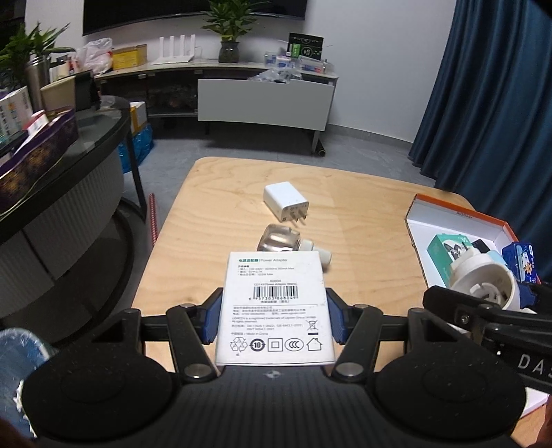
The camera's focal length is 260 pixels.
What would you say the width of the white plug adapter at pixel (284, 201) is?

5.7 centimeters

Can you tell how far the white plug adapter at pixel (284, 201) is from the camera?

31.1 centimeters

